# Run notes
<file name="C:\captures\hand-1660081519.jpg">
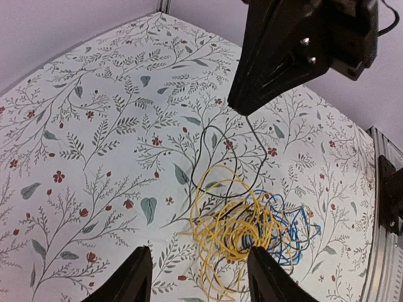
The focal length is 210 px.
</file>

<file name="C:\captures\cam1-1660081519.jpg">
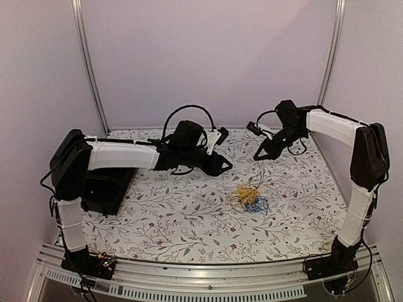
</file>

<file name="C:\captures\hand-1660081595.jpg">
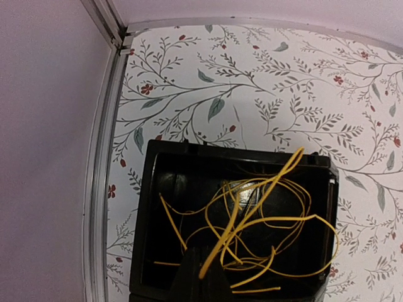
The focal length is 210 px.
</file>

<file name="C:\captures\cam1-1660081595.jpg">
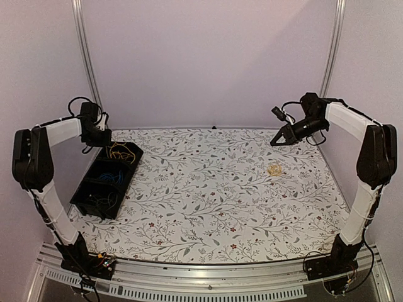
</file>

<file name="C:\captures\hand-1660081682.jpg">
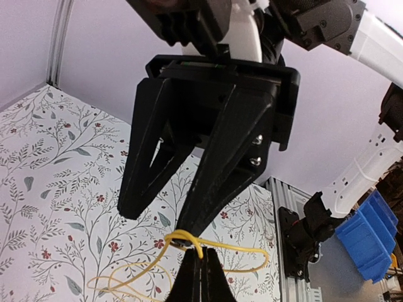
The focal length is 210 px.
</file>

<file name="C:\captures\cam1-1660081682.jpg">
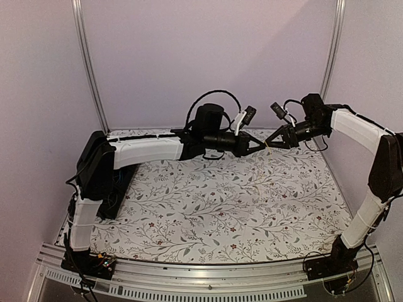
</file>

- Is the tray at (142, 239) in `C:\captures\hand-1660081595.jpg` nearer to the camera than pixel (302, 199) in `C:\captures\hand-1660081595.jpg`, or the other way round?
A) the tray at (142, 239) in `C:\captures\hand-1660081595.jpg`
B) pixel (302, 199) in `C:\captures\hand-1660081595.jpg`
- A) the tray at (142, 239) in `C:\captures\hand-1660081595.jpg`
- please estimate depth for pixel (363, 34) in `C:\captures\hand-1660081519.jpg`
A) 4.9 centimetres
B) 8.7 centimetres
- B) 8.7 centimetres
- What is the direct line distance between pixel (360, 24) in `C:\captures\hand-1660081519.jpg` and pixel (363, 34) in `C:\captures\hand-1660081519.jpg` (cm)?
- 0.7 centimetres.
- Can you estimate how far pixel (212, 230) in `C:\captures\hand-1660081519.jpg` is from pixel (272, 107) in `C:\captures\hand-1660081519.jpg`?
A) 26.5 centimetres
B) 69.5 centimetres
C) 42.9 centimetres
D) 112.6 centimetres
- A) 26.5 centimetres
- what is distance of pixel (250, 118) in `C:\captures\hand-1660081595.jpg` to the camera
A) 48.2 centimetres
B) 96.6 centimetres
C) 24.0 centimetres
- C) 24.0 centimetres
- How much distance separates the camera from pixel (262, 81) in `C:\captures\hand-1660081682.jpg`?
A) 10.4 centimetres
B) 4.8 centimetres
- A) 10.4 centimetres
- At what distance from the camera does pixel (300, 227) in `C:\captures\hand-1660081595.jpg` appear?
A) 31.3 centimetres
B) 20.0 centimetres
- B) 20.0 centimetres
